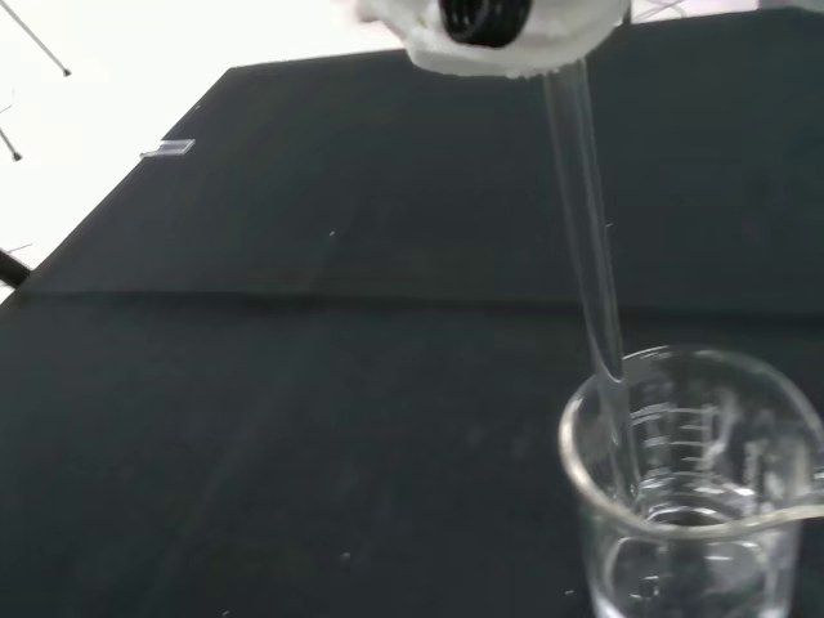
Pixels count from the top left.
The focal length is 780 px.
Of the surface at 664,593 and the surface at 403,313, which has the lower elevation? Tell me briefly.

It's the surface at 403,313.

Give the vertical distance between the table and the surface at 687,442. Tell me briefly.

Its height is 6.2 cm.

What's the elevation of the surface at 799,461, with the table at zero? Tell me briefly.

Its height is 8.5 cm.

